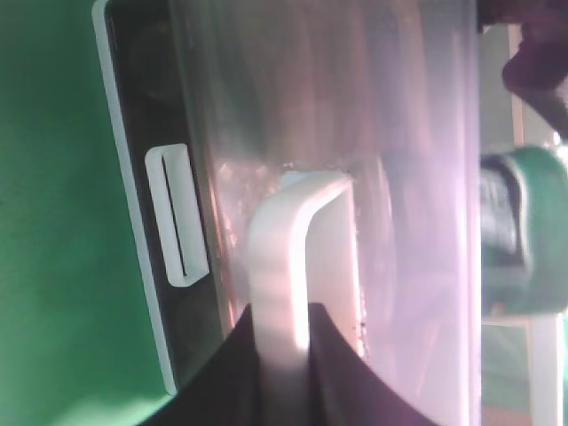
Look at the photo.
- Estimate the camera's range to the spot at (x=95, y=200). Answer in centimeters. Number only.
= 34
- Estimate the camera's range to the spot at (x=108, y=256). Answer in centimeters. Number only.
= 35
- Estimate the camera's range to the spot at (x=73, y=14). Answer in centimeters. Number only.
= 34
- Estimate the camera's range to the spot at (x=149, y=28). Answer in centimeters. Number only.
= 33
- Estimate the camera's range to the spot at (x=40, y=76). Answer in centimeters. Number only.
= 31
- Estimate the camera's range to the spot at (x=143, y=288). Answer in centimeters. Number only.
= 38
